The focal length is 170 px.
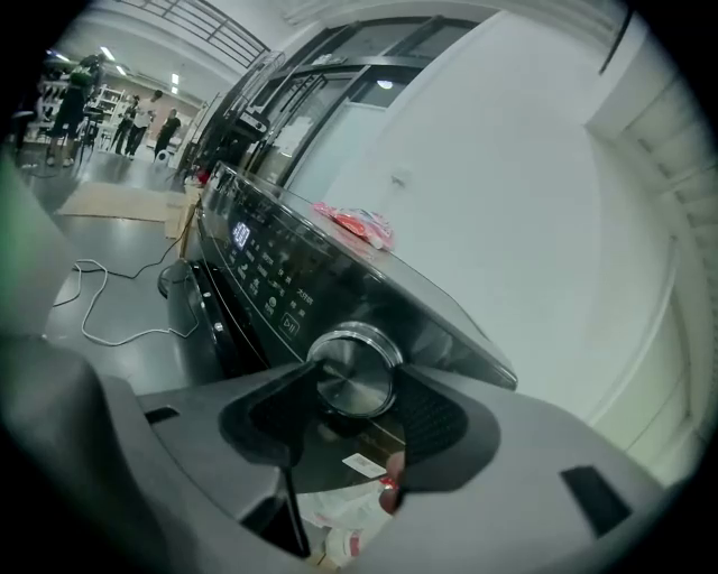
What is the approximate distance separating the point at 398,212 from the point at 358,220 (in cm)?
56.9

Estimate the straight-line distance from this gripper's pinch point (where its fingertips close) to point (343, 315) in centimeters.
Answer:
3.1

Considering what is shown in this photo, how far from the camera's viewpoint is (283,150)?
162.3cm

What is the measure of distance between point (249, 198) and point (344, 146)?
65.64 inches

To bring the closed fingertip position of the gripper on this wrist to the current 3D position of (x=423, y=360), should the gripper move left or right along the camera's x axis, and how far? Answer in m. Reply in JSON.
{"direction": "right", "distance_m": 0.046}

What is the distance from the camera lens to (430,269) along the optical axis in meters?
0.785

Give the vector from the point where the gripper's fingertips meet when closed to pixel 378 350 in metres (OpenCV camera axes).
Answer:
(0.018, -0.013, -0.012)

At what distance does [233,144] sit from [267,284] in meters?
0.990

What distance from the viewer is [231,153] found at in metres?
0.618

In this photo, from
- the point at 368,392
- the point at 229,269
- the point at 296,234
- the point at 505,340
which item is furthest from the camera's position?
the point at 505,340

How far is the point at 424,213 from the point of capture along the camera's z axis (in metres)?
0.783

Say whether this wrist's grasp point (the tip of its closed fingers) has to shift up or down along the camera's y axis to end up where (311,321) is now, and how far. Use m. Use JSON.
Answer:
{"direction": "up", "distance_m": 0.022}

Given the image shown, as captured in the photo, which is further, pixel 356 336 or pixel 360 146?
pixel 360 146

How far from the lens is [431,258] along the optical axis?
30.74 inches

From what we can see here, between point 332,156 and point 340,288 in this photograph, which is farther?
point 332,156

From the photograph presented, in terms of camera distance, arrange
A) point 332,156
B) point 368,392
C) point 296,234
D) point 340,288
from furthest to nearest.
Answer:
point 332,156 > point 296,234 > point 340,288 > point 368,392

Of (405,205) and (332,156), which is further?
(332,156)

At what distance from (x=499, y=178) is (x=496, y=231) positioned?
0.911ft

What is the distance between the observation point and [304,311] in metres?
0.130

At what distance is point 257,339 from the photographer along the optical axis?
0.149m

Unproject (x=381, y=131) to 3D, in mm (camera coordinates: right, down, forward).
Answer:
(137, -924, 837)

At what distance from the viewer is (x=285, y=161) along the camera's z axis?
1.593 metres

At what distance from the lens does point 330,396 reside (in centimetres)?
9.7

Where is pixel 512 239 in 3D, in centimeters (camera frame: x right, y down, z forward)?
(70.1, -19.4, 61.2)

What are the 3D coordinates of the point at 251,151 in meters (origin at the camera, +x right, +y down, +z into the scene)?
(-1.494, -1.800, 1.765)

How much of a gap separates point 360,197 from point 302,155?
1179mm

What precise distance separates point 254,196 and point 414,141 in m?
1.042
